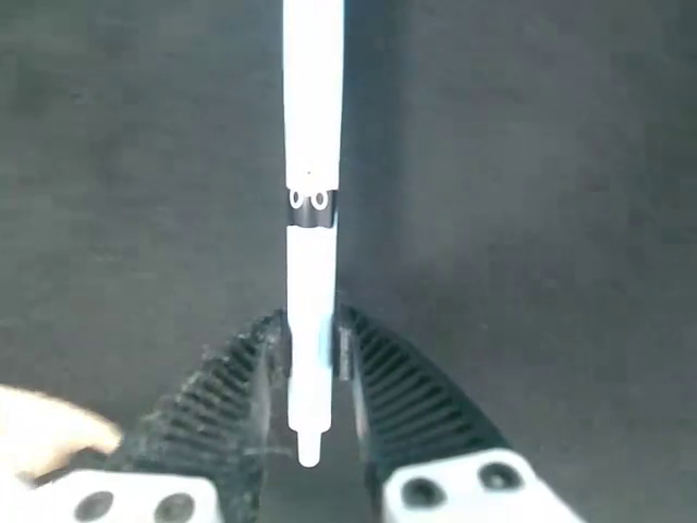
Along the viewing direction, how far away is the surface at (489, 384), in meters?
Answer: 0.163
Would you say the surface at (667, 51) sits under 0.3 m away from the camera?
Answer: yes
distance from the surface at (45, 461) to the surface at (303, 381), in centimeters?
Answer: 10.1
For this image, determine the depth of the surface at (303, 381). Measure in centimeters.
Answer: 13.0
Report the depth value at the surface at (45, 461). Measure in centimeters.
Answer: 16.3
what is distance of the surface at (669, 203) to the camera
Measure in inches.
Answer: 5.6
